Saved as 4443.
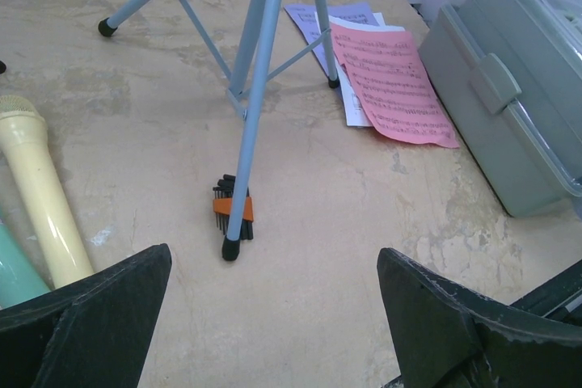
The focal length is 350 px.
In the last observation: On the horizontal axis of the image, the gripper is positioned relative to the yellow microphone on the right.
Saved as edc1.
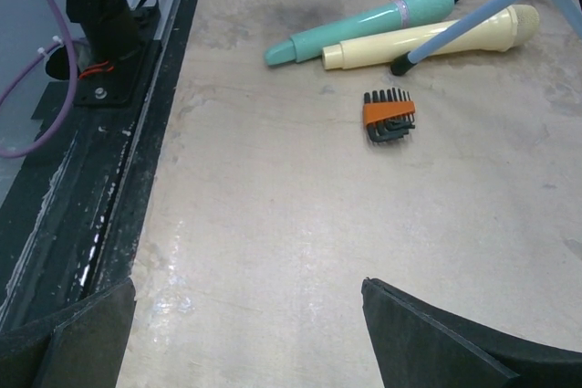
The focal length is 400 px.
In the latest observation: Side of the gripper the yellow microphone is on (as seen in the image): right
